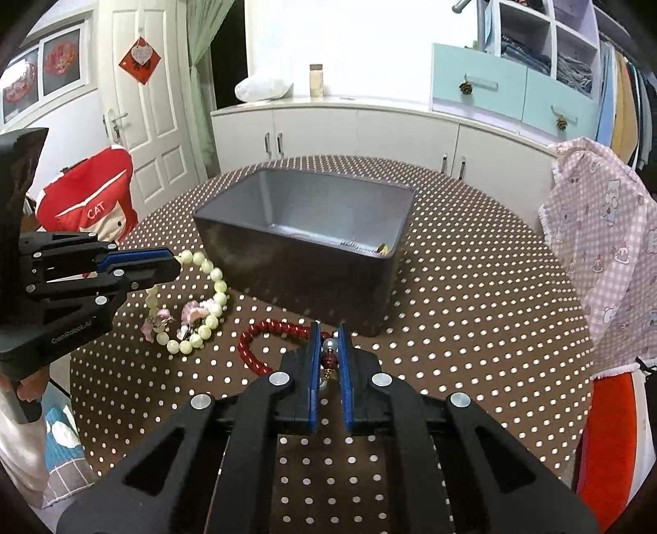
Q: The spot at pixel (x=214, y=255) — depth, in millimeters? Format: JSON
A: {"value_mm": 175}
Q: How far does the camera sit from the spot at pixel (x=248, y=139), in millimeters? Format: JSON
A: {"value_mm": 1042}
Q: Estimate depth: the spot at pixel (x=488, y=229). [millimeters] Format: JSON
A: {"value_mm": 255}
